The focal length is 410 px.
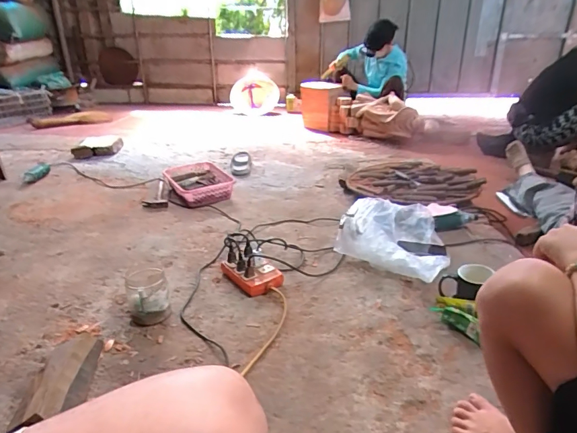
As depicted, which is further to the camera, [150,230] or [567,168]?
[567,168]

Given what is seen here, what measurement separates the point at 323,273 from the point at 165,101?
211.5 cm

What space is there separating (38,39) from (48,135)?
0.613 metres

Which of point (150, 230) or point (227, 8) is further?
point (227, 8)

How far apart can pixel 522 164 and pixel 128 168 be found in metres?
1.675

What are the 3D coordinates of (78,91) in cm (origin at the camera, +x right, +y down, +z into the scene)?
(-131.5, -78.5, 254.1)

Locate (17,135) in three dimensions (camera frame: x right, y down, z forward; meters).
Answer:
(-1.448, -0.432, 2.168)

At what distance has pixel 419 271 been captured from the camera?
103.4cm

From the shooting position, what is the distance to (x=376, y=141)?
2.251 meters

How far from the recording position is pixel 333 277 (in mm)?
1093

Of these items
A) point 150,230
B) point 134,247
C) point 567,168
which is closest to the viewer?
point 134,247

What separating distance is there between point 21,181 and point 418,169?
159.2 centimetres

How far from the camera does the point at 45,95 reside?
2.305m

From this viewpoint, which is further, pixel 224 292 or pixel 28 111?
pixel 28 111

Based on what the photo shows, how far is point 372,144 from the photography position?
2236 millimetres

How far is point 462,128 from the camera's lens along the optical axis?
2.251 meters

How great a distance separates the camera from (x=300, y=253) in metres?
1.182

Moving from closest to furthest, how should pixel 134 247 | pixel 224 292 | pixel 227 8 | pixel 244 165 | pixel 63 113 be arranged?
pixel 224 292 → pixel 134 247 → pixel 244 165 → pixel 227 8 → pixel 63 113

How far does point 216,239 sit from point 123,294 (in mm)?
360

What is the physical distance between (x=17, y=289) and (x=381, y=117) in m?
1.761

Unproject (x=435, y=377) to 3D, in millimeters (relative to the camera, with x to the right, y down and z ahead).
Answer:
(283, 310, 782)

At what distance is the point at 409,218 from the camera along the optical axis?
1239 mm

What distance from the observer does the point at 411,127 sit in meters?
2.178
